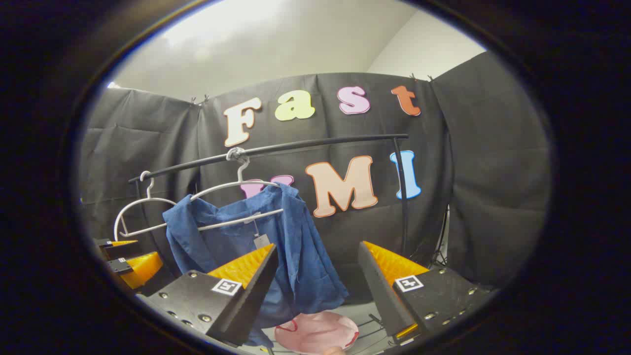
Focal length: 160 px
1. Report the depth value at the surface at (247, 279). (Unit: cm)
7.6 cm
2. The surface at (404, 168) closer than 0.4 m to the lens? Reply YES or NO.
NO
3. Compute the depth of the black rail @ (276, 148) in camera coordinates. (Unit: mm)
371 mm
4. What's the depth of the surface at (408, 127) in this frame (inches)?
31.3 in
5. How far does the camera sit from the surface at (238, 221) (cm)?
34.3 cm
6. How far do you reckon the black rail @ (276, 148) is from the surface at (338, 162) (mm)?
485 mm
